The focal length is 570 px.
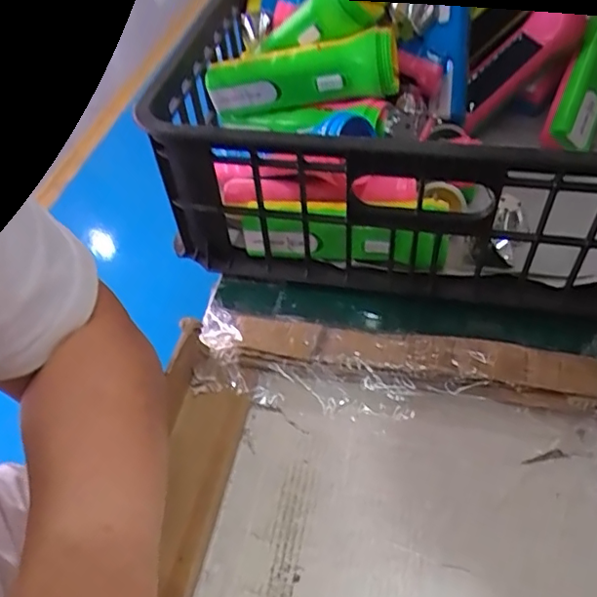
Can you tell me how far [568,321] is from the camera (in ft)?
1.35

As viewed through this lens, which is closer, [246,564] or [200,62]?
[246,564]

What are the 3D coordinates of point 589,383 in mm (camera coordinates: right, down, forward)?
(181, 53, 354)

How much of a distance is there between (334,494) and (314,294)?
161 mm

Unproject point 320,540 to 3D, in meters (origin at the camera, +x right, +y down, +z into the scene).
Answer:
(0.012, 0.138, 0.324)

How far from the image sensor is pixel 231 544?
0.33m

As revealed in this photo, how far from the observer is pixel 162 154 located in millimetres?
403

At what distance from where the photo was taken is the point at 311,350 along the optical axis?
0.39m

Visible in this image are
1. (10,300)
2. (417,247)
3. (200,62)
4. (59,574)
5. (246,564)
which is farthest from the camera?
(200,62)

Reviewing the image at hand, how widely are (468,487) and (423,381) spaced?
7.0 cm

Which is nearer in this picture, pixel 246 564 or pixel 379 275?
pixel 246 564

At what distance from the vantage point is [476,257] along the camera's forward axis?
1.413 feet

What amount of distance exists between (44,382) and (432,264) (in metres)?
0.28

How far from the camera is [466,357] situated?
0.37 m

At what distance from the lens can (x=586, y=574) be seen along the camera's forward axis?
305mm

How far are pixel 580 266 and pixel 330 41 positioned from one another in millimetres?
253

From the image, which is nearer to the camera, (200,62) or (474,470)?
(474,470)

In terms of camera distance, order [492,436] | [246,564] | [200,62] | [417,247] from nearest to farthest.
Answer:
[246,564] → [492,436] → [417,247] → [200,62]

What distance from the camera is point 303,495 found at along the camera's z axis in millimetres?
343

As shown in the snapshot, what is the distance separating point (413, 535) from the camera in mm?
322

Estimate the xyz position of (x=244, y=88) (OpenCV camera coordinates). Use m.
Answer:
(-0.045, -0.176, 0.479)

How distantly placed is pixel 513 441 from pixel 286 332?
0.17 m

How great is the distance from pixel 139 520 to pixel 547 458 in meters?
0.25
